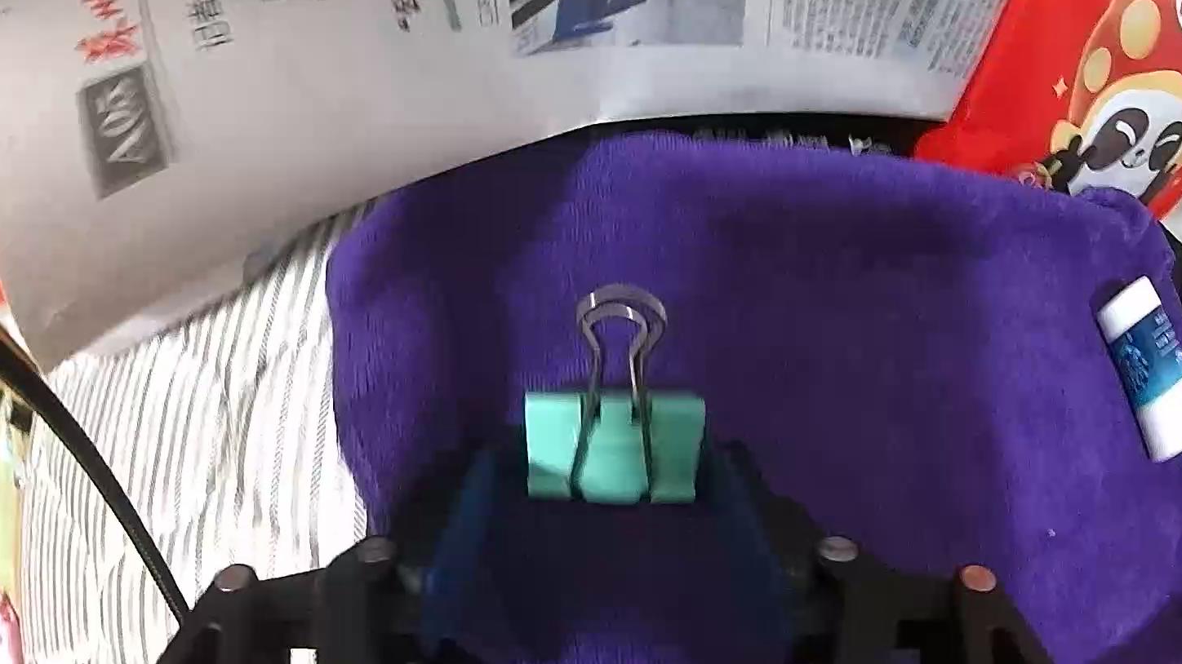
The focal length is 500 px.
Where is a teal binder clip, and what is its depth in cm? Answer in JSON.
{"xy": [597, 444], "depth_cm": 10.9}
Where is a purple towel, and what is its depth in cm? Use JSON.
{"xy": [882, 323], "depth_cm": 13.6}
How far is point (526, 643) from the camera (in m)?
0.099
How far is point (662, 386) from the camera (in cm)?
12.9
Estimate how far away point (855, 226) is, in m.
0.134
